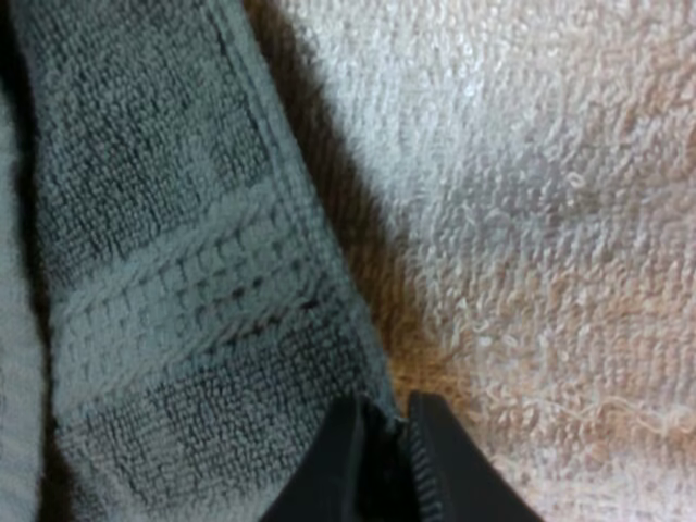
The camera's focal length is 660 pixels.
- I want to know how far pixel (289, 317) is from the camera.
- About 12.7 centimeters
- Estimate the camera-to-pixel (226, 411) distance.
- About 13.5 centimeters
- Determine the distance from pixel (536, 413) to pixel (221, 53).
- About 9.6 centimeters
